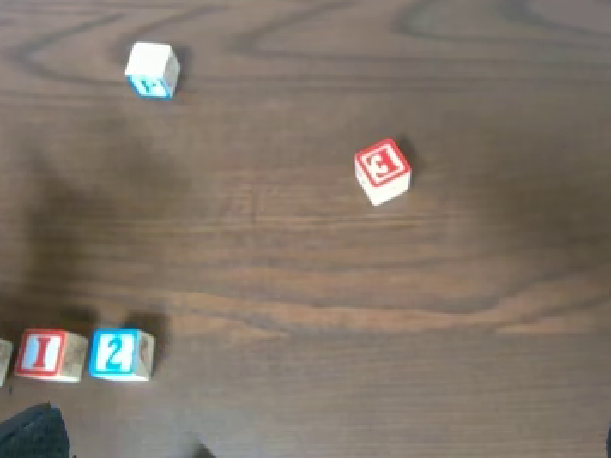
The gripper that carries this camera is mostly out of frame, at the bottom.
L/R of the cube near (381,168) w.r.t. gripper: Right.
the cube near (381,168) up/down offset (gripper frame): 4.2 centimeters down.
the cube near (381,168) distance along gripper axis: 29.8 centimeters.
